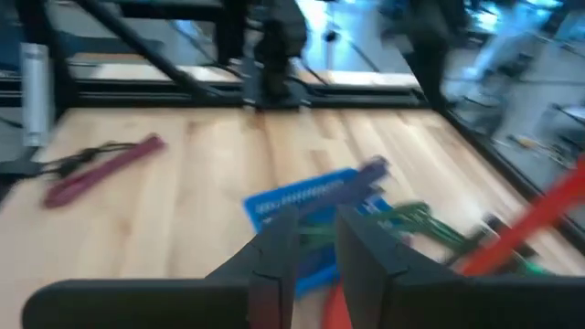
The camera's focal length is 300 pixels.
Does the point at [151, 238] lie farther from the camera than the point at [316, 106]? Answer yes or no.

no

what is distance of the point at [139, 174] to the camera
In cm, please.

roughly 42.1 centimeters

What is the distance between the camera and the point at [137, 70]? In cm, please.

roughly 63.5 centimeters

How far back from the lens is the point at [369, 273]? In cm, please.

roughly 7.4 centimeters

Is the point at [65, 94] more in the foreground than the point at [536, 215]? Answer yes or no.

no

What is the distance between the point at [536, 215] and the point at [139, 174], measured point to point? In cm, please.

roughly 43.6 centimeters

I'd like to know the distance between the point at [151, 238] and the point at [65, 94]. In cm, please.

roughly 34.3 centimeters

